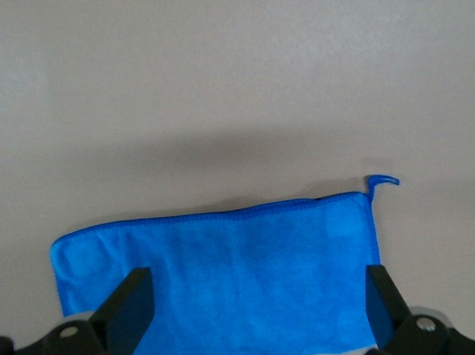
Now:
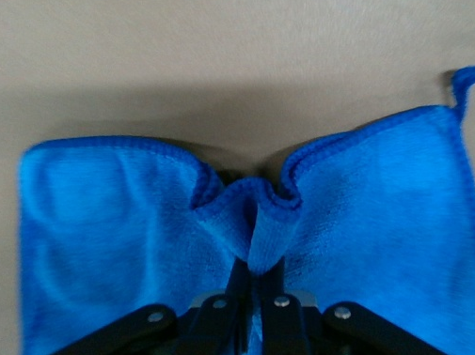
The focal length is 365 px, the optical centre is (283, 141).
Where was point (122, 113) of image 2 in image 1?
[142, 193]
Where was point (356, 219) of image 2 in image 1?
[270, 244]
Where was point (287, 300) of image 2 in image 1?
on the gripper
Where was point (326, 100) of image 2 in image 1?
[249, 181]
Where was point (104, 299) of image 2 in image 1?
hidden
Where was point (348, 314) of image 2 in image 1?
on the gripper
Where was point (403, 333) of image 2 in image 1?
on the gripper
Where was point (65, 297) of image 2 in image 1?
hidden
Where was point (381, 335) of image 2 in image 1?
on the gripper
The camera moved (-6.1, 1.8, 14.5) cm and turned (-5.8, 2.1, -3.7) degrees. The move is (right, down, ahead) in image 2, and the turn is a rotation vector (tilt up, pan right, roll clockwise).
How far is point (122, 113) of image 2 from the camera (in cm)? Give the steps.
Same point in image 1: (142, 193)
Lens distortion: small
With the camera's turn undone = (142, 193) rotated by (5.8, -2.1, 3.7) degrees = (126, 147)
Parallax in y = 147 - 113 = 34 px
Pixels from centre = 147 - 141 = 6 px
Depth = (focal length * move down - pixels from centre * move ahead) / parallax = (365 * 1.8 - 6 * 14.5) / 34 = (657 - 87) / 34 = 570 / 34 = 16.8 cm
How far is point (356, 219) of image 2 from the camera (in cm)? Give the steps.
Same point in image 1: (270, 244)
Lens distortion: small
With the camera's turn undone = (270, 244) rotated by (5.8, -2.1, 3.7) degrees = (252, 204)
Parallax in x = 252 - 356 = -104 px
Pixels from centre = 252 - 283 = -31 px
Depth = (focal length * move right - pixels from centre * move ahead) / parallax = (365 * (-6.1) - (-31) * 14.5) / (-104) = (-2226.5 - (-449.5)) / (-104) = -1777 / (-104) = 17.1 cm
